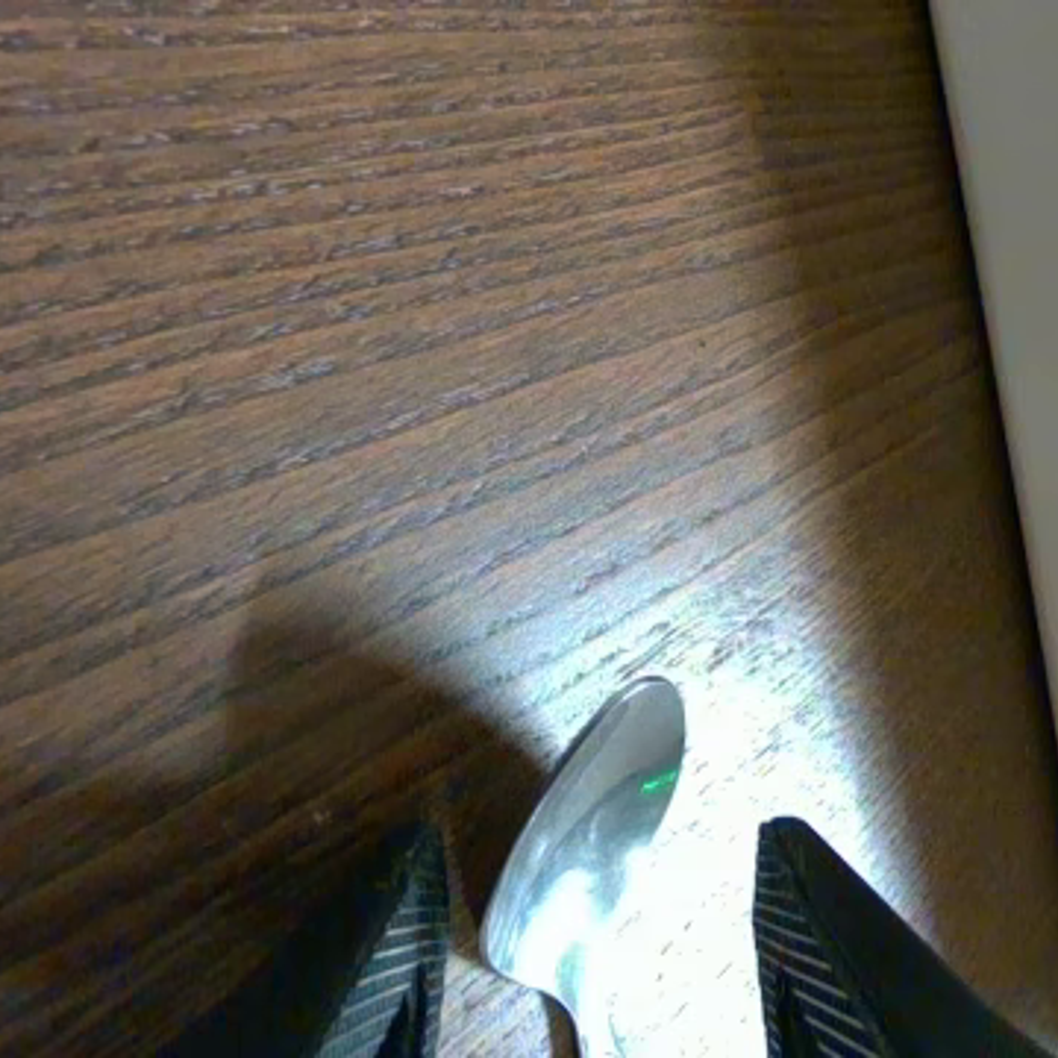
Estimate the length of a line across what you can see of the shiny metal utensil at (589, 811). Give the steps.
Actual span ≈ 3.5 cm
Endpoints: (549, 992), (617, 691)
Span in pixels = √((617 − 549)² + (992 − 691)²) = 309 px
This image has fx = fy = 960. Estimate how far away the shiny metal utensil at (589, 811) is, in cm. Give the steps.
Distance = focal length × actual span / span in pixels = 960 × 3.5 / 309 = 10.9 cm
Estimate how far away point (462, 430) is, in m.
0.104
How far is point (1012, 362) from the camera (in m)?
0.184
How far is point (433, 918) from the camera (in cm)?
9.2
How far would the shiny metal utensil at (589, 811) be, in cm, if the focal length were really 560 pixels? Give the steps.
Distance = focal length × actual span / span in pixels = 560 × 3.5 / 309 = 6.3 cm
